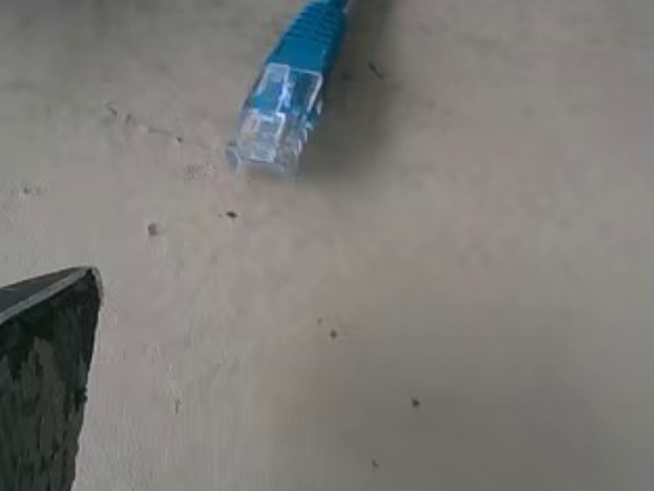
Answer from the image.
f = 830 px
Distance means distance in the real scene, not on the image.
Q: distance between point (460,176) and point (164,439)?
2.6 inches.
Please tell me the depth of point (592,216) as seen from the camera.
5.5 inches.
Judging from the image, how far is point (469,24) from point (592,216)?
1.9 inches.
